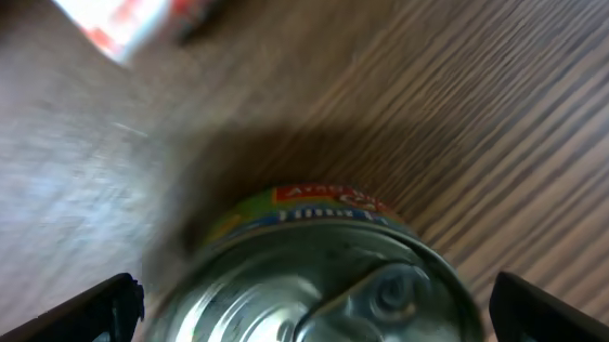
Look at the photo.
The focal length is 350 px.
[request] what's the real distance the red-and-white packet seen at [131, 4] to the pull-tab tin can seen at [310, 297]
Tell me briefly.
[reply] Around 0.07 meters, point to point.
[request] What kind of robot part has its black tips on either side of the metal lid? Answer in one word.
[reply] Gripper
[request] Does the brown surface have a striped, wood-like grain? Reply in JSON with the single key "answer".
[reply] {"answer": "yes"}
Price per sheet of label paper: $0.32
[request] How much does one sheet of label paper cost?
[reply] One sheet of label paper costs $0.32.
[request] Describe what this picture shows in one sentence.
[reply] A shiny metal can with a ring-pull lid and a colourful label is seen up close between two black gripper tips, with a brown wood-grain surface behind it and a blurry red-and-white object at the top.
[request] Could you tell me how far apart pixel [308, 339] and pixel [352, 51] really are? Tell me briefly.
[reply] approx 0.07 meters
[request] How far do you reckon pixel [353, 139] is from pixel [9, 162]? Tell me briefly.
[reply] My estimate is 0.09 meters.
